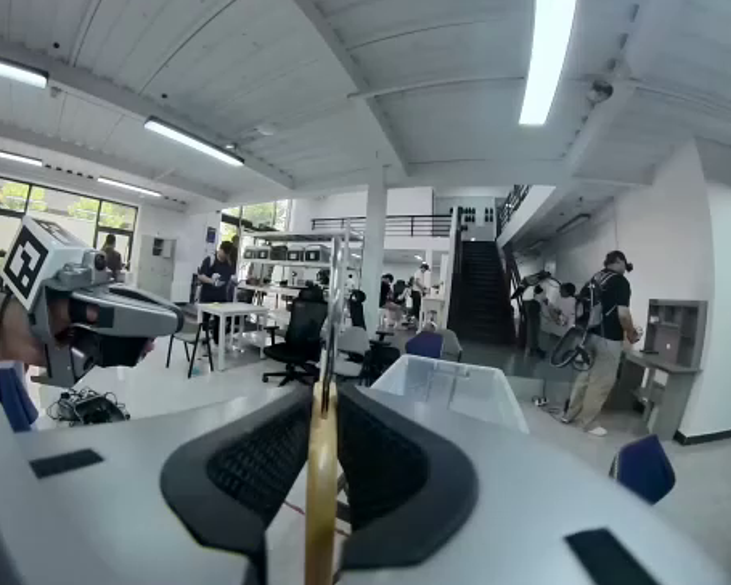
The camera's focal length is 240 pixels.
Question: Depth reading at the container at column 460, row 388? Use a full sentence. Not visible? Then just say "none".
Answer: Relative to the camera, the container at column 460, row 388 sits at a depth of 3.4 feet.

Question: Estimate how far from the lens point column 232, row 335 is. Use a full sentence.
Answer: Point column 232, row 335 appears at a camera distance of 11.6 feet.

